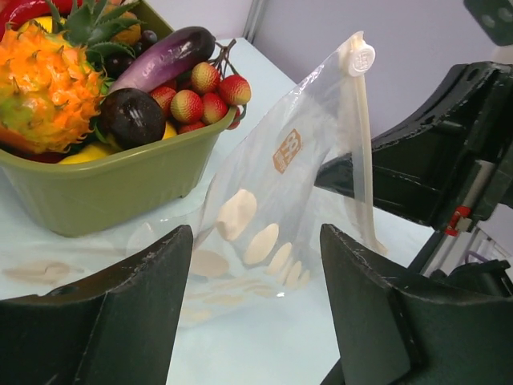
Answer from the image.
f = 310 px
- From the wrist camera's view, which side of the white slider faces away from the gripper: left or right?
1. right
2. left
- 1
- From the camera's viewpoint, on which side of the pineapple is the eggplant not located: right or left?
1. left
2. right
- 1
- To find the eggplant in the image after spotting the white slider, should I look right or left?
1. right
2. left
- 2
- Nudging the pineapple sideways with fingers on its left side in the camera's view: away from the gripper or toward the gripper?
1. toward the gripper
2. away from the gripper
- 1
